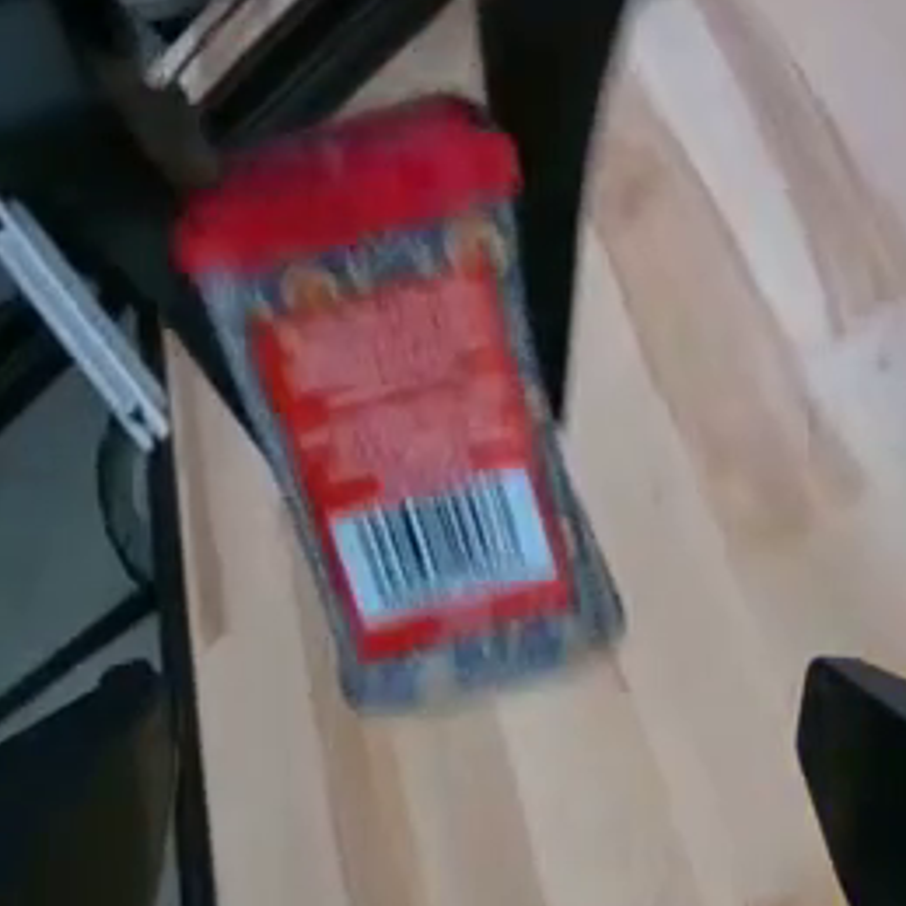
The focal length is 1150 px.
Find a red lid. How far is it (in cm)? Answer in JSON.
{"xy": [407, 166], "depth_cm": 14.3}
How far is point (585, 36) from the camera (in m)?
0.154
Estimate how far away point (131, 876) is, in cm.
9.2
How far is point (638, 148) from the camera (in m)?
0.413
